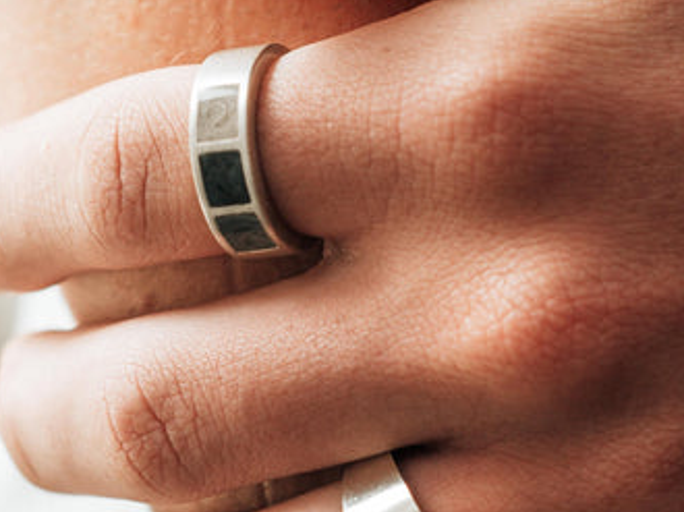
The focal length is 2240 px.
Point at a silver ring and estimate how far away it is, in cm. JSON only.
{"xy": [235, 156], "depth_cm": 22.6}
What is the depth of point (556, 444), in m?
0.23
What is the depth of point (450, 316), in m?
0.23
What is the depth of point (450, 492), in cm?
23.5
